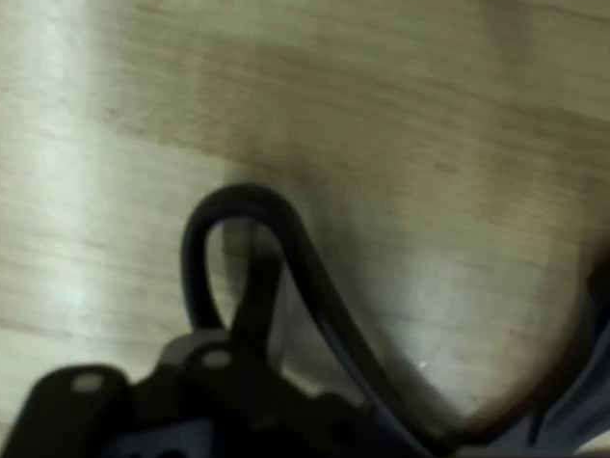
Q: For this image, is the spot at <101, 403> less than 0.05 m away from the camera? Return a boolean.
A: false
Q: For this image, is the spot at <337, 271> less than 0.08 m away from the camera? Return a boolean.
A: false
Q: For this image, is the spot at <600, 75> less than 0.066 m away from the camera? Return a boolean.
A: false
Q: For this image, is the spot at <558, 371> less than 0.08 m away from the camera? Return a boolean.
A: false
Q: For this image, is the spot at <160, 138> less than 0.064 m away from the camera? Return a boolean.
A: false
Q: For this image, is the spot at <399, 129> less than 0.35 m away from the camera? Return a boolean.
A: true
